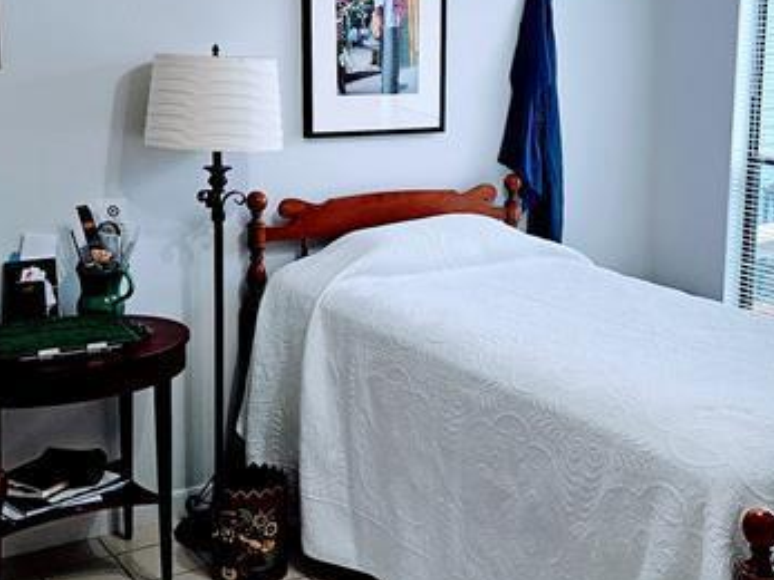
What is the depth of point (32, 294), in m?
3.051
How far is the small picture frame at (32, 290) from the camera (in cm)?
307.4
